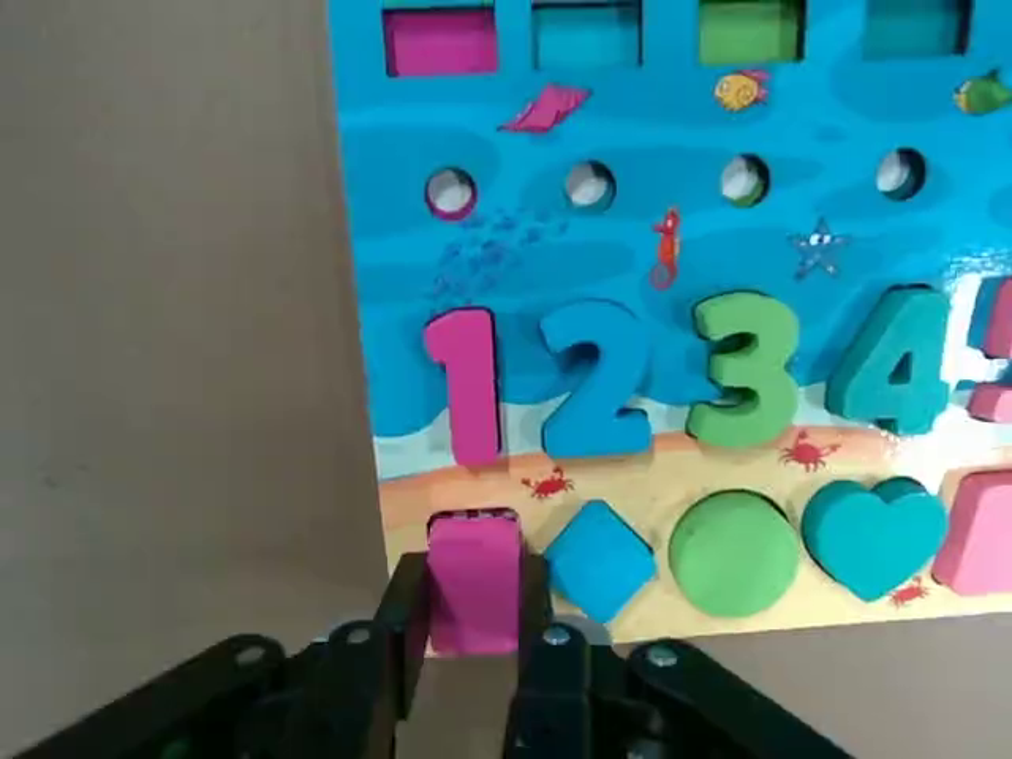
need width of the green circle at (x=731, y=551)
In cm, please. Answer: 3.5 centimetres.
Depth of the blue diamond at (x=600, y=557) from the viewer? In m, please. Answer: 0.165 metres.
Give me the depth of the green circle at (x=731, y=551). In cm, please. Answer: 16.6 centimetres.
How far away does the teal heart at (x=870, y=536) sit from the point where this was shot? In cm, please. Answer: 16.6 centimetres.
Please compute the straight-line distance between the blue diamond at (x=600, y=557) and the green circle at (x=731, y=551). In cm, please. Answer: 3.6 centimetres.
